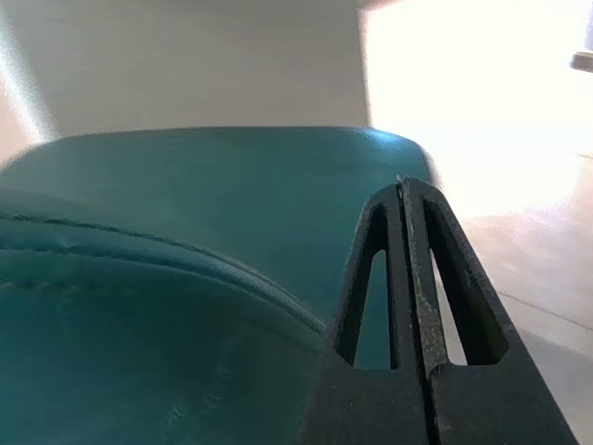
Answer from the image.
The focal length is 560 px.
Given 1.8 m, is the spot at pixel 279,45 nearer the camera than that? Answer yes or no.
Yes.

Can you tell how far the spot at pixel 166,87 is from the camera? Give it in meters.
The spot at pixel 166,87 is at a depth of 0.754 m.

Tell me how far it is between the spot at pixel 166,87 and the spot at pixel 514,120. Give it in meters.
The spot at pixel 514,120 lies at a distance from the spot at pixel 166,87 of about 1.253 m.

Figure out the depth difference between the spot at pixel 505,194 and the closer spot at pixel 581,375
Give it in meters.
The front-to-back separation from the spot at pixel 581,375 back to the spot at pixel 505,194 is 0.448 m.

